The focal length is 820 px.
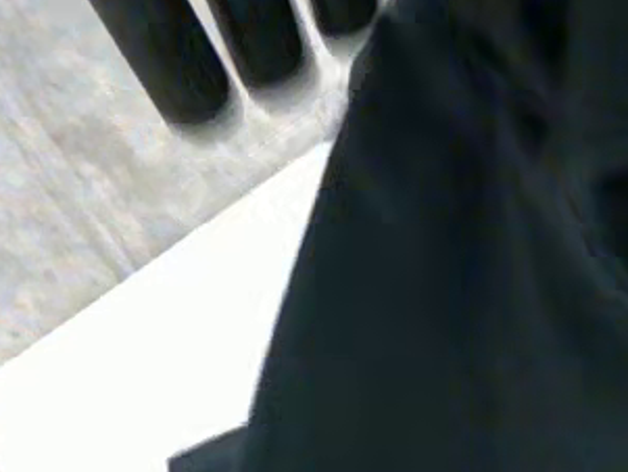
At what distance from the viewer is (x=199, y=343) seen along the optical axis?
50.7 centimetres

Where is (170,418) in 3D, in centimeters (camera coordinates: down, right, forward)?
(9.3, -7.2, 44.3)

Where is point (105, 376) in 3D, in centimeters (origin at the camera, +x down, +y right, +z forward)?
(8.5, -12.4, 52.9)

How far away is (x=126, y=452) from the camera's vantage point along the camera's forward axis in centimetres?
43.6

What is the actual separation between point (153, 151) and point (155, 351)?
7.71 inches

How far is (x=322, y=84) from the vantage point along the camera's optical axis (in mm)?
717

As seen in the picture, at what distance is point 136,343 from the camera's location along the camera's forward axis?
0.551 m

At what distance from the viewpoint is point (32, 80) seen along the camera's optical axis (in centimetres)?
61.5

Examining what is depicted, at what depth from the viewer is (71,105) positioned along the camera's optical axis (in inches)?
24.80

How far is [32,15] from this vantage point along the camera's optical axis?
60.8cm

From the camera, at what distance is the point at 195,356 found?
493mm

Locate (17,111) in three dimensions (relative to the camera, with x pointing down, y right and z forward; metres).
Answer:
(-0.089, -0.206, 0.615)

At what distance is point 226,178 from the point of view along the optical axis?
27.26 inches
